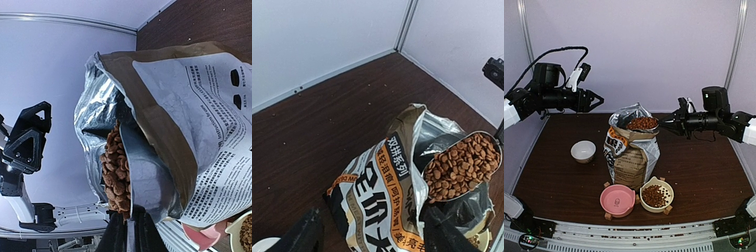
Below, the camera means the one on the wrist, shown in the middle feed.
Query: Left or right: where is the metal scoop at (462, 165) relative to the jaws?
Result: That's right.
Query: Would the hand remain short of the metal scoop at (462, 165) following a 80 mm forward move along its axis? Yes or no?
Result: yes
